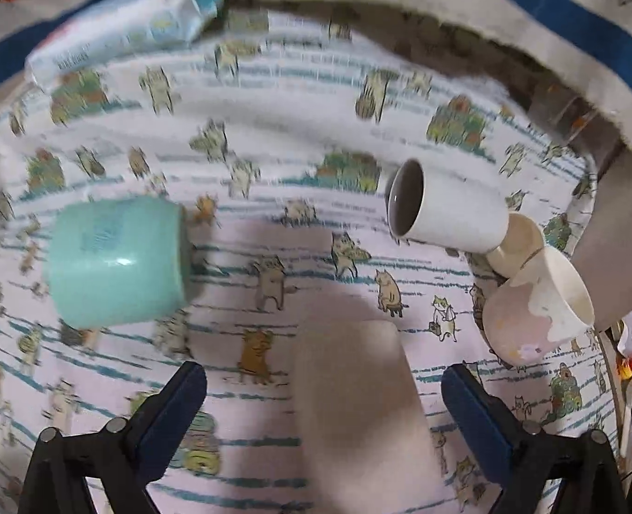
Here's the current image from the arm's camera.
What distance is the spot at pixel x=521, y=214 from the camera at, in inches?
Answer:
10.1in, roughly.
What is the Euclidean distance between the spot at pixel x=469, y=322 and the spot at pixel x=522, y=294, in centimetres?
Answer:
About 6.3cm.
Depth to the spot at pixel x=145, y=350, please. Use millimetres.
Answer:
About 174mm.
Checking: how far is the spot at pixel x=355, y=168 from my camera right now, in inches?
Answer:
The depth is 11.9in.
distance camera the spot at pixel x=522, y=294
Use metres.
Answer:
It's roughly 0.188m from the lens.
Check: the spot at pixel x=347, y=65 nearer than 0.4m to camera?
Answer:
Yes.
